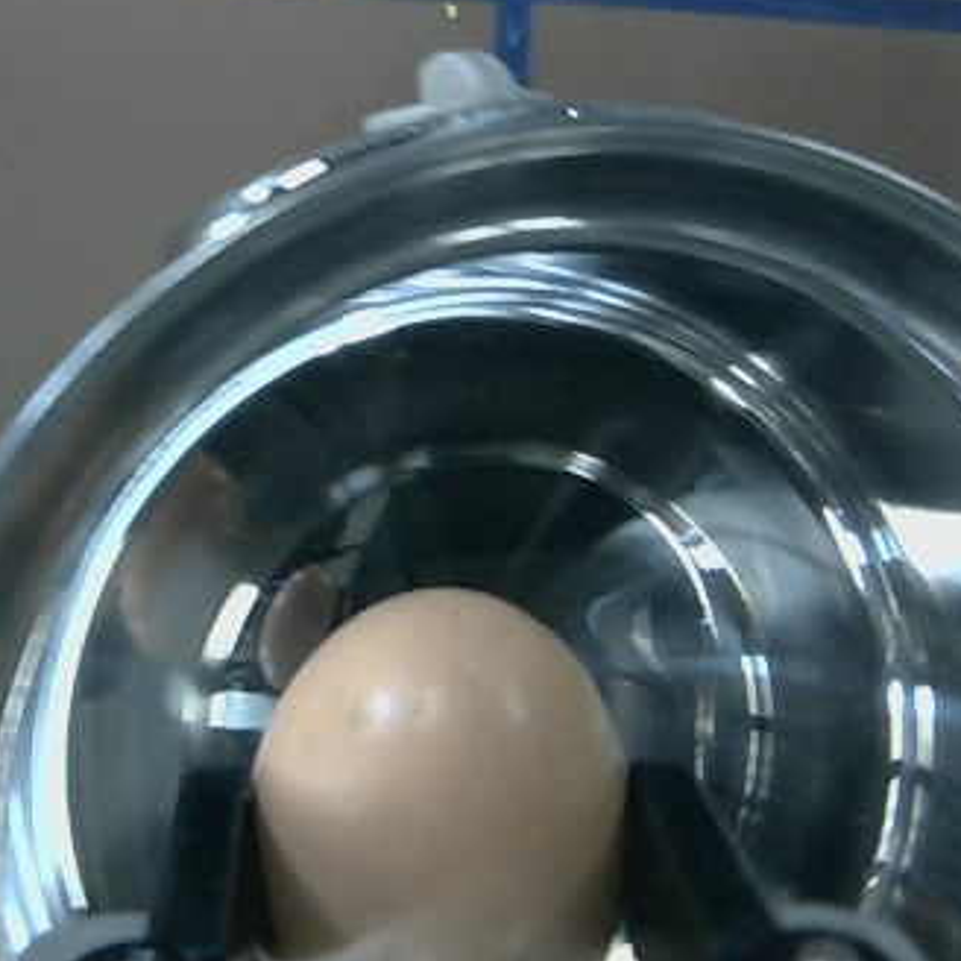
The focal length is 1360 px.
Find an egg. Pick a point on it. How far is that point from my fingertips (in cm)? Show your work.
Where the fingertips would meet: at (432, 848), depth ~ 16.0 cm
Egg: at (440, 766), depth ~ 14.6 cm
Forward = object depth - fingertip depth = 14.6 - 16.0 = -1.4 cm
Right of the fingertips ~ 0.0 cm
Down from the fingertips ~ -1.4 cm
Distance = sqrt(forward**2 + right**2 + down**2) = sqrt((-1.4)**2 + 0.0**2 + (-1.4)**2) = 2.0 cm
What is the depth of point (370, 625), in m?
0.159
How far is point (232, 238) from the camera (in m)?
0.208
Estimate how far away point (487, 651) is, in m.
0.155
